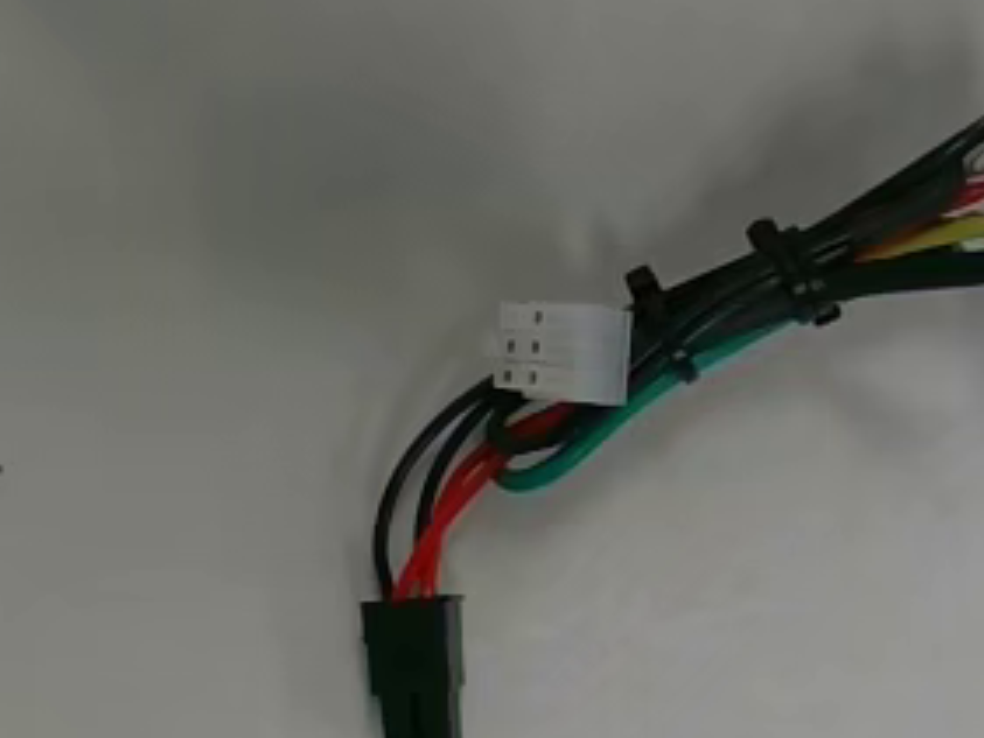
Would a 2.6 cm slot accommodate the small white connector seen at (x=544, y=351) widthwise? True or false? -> True.
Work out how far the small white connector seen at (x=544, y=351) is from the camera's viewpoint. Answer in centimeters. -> 19.4 cm.
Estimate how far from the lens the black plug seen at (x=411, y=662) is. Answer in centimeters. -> 21.1 cm.
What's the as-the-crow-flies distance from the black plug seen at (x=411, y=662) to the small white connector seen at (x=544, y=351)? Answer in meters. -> 0.055 m.
